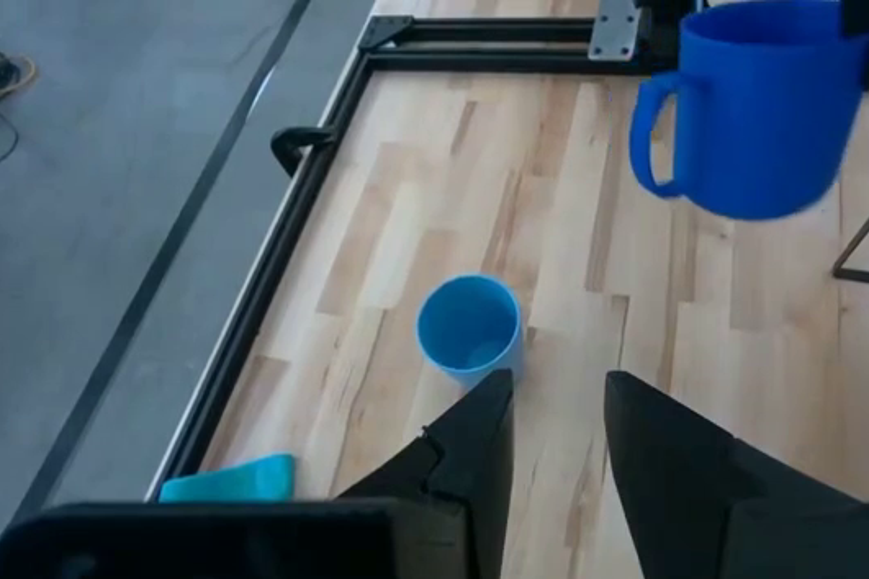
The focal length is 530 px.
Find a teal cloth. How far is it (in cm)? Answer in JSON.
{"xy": [254, 481], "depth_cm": 45.9}
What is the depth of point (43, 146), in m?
2.14
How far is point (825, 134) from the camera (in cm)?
23.4
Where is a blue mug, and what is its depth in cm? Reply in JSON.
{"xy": [763, 82], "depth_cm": 22.1}
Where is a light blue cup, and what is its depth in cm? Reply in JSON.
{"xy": [468, 321], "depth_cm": 45.5}
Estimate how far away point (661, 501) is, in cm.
7.5
